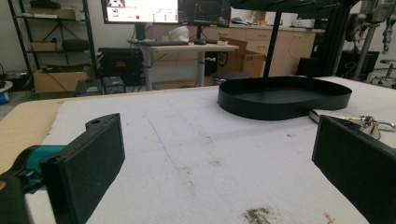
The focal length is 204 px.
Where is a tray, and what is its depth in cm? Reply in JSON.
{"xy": [284, 96], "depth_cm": 48.4}
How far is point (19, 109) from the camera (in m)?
0.38
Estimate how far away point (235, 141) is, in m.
0.28
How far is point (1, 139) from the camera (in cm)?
27.5
